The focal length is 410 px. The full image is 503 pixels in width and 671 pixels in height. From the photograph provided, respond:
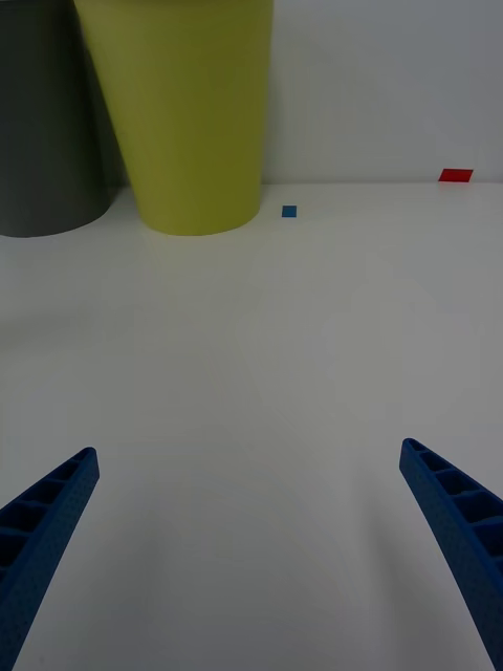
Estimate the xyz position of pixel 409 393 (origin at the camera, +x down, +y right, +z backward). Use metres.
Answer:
(0.038, 0.112, -0.285)

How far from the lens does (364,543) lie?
8.13 inches

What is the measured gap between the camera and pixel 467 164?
591 mm

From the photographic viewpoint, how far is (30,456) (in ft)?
0.828

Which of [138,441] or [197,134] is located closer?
[138,441]

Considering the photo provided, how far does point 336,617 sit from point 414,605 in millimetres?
36

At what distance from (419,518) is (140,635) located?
14.7 cm

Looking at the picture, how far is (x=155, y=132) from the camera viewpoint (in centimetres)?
41.5

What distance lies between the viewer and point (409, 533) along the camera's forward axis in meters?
0.210

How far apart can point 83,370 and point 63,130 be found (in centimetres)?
30.2

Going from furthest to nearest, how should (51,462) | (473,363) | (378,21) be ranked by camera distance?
1. (378,21)
2. (473,363)
3. (51,462)

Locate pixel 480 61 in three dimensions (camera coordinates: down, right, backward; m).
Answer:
(-0.344, 0.289, -0.505)

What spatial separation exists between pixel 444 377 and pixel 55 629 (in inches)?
10.81

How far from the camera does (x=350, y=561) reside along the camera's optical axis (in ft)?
0.656

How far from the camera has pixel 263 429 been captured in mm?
265

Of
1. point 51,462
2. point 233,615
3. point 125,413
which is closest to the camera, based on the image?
point 233,615

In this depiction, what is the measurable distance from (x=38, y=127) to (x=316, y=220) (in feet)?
1.081

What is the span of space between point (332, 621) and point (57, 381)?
23.7 centimetres

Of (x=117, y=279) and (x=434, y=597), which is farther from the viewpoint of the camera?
(x=117, y=279)

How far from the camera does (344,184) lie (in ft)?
2.014

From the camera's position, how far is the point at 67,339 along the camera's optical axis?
1.127 ft

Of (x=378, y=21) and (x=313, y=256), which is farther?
(x=378, y=21)

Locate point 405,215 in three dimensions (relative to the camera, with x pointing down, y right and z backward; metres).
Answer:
(-0.157, 0.201, -0.523)
